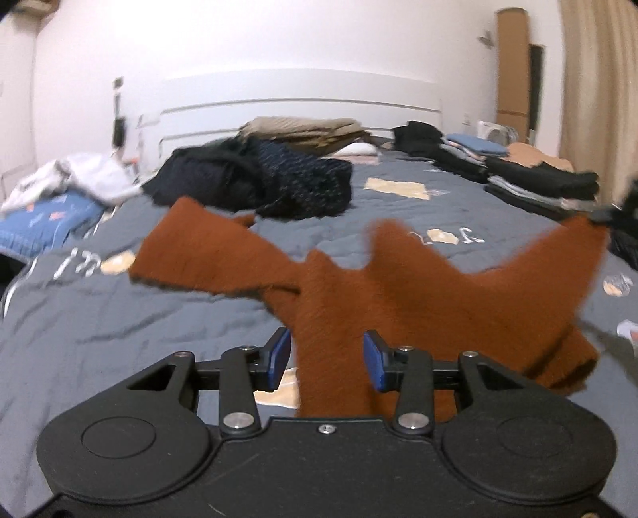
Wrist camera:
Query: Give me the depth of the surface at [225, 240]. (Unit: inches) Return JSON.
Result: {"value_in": 15}
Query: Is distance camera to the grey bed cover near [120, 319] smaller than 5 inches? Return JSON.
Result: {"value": false}
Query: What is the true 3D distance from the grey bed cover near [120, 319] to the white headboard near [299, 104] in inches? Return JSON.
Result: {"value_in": 60}
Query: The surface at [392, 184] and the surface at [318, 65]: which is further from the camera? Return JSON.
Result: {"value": "surface at [318, 65]"}
